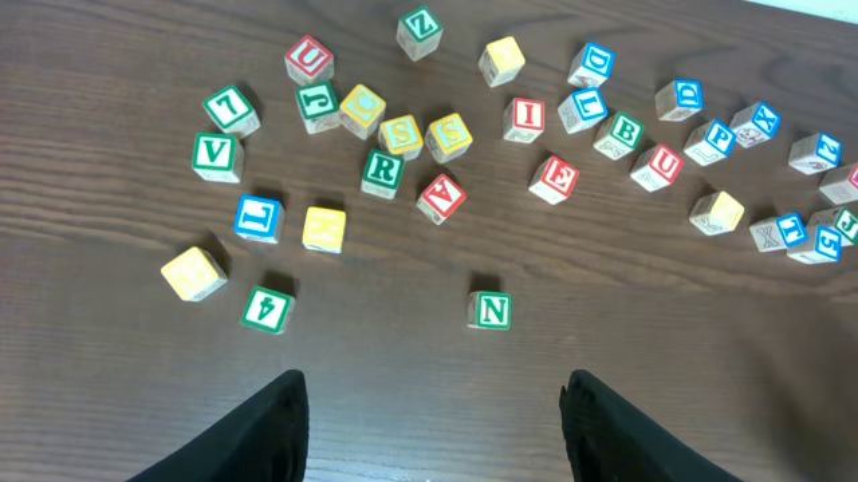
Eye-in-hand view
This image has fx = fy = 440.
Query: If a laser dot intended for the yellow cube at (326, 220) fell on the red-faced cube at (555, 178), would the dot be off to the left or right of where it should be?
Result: Right
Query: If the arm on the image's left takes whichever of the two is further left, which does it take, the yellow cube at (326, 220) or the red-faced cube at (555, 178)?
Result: The yellow cube
